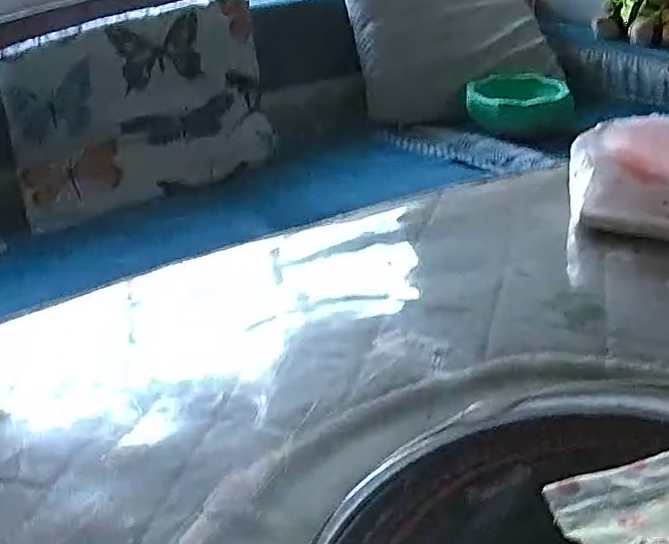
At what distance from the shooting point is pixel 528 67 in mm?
1930

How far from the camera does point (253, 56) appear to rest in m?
1.735

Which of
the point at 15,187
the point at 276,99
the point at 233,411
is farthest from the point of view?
the point at 276,99

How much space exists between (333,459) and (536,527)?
8.2 cm

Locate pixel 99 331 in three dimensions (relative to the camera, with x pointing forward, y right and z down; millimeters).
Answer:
(383, -125, 30)

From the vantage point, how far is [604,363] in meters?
0.327

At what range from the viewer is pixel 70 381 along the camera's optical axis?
0.341 meters

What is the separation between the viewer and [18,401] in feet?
1.081

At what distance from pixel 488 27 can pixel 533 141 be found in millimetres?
451

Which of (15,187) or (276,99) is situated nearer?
(15,187)

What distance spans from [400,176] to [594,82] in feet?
2.659

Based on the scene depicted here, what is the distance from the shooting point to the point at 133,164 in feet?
5.160

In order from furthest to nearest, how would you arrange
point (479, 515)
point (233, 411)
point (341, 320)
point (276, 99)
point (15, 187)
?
point (276, 99)
point (15, 187)
point (341, 320)
point (233, 411)
point (479, 515)

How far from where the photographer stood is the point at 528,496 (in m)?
0.254

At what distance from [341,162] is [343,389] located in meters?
1.363

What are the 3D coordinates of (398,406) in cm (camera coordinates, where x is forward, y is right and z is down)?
(30.6, 2.7, 5.5)

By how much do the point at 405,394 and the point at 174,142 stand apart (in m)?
1.396

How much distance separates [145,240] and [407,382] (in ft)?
3.625

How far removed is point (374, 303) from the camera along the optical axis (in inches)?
15.20

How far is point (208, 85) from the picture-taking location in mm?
1670

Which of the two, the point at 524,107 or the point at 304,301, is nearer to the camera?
the point at 304,301

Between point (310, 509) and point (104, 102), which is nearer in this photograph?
point (310, 509)

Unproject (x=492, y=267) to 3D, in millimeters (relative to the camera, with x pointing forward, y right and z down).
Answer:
(416, 89, -5)
